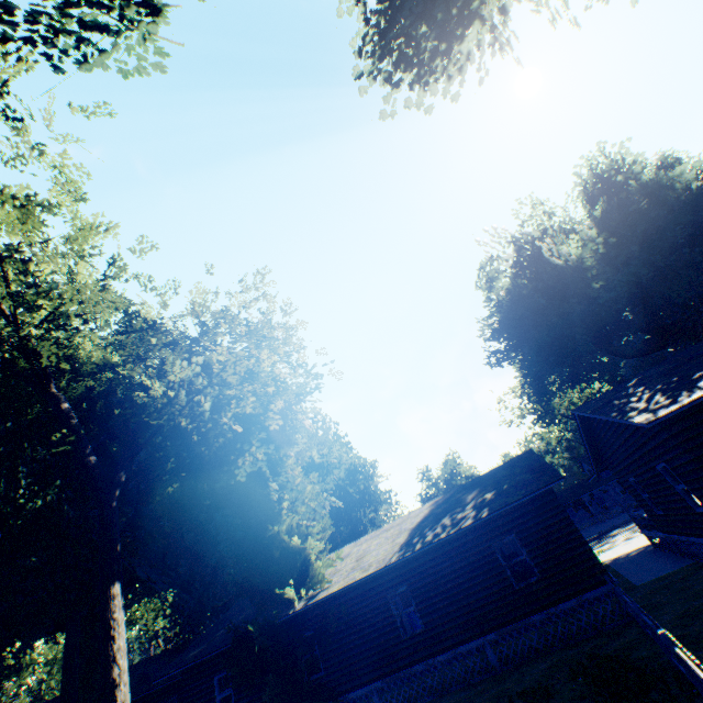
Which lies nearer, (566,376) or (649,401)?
(649,401)

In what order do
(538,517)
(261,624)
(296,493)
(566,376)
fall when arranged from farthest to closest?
(566,376), (296,493), (261,624), (538,517)

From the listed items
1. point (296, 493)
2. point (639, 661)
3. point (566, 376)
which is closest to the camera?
point (639, 661)

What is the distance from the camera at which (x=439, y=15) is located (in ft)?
28.0

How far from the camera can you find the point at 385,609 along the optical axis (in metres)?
14.9

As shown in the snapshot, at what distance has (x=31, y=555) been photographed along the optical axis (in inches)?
498

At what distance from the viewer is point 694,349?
44.8 ft

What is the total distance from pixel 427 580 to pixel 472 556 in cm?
216

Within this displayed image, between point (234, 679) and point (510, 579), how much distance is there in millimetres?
13670

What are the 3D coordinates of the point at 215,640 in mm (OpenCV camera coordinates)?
(-6784, 14474, 17578)

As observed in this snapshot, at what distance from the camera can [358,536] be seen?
3672 cm

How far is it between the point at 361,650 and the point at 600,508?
5819 centimetres

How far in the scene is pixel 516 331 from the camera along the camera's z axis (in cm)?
2977

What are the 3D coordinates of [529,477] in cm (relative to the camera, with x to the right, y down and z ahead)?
(749, 527, 1474)

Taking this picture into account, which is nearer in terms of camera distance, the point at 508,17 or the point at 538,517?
the point at 508,17

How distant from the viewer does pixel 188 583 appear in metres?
17.6

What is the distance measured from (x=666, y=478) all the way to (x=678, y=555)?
330 inches

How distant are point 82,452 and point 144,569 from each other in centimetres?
738

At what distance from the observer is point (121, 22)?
9.68 metres

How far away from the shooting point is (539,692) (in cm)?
971

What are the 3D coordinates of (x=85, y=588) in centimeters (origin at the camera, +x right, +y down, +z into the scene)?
(-1134, 1008, 1496)

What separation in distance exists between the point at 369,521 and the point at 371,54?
3328 cm

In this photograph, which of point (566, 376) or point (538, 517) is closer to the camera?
point (538, 517)
